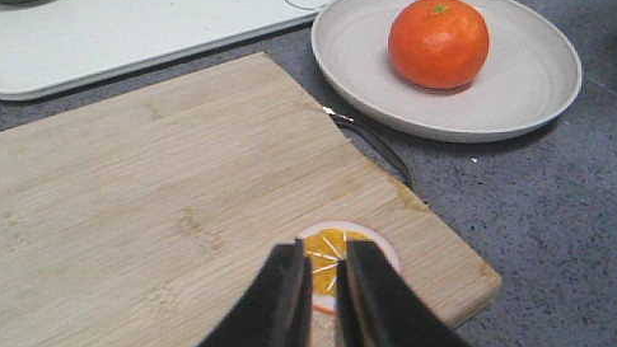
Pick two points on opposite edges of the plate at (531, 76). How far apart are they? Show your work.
Real size ≈ 19.4 cm
Opposite edges: (312, 34), (579, 88)
Apparent size = √((579 - 312)² + (88 - 34)²) = 272 px
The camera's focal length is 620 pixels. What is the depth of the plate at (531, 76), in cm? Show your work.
Depth = focal length × real size / apparent size = 620 × 19.4 / 272 = 44.2 cm
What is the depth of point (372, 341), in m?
0.09
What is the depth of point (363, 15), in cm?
51.9
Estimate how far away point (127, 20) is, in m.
0.50
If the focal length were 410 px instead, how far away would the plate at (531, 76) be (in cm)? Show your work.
Depth = focal length × real size / apparent size = 410 × 19.4 / 272 = 29.2 cm
